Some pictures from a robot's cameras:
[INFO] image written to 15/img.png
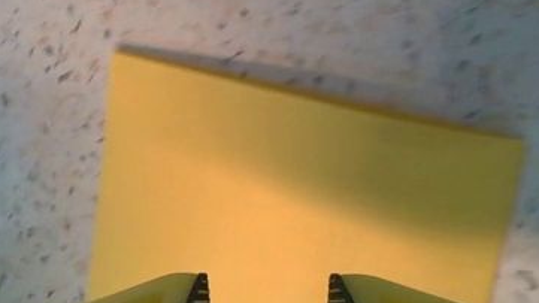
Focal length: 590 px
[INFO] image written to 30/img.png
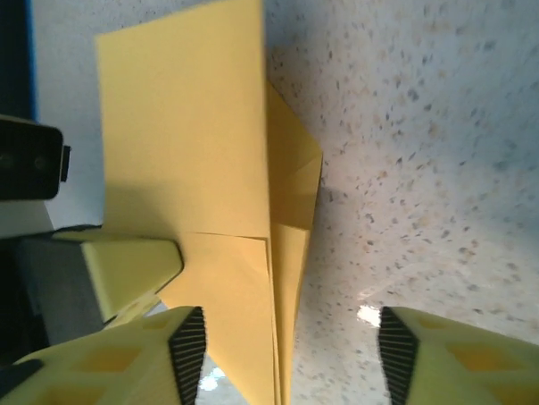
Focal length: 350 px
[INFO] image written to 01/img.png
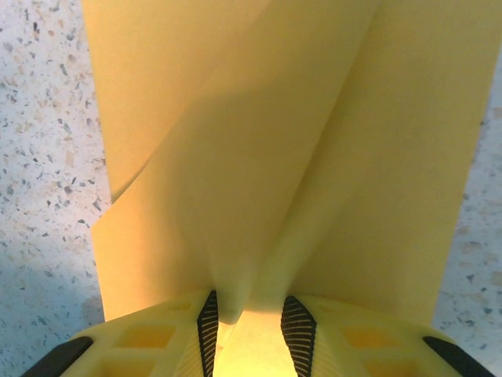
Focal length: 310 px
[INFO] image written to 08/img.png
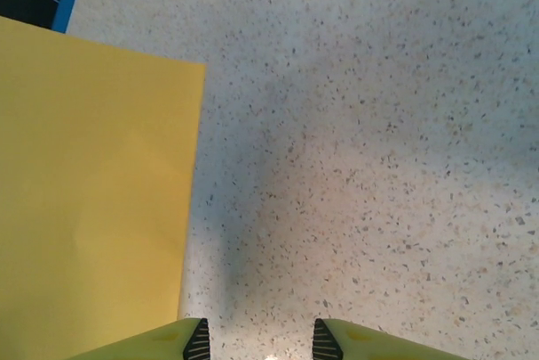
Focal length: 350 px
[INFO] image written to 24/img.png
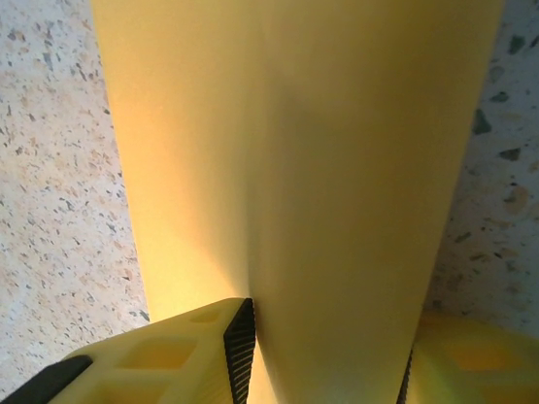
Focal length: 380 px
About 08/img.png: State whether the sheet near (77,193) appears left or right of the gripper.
left

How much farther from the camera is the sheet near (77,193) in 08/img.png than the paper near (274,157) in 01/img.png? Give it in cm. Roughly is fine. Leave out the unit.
8

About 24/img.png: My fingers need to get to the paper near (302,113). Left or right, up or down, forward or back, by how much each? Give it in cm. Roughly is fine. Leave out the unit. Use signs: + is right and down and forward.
(0, -5, 0)

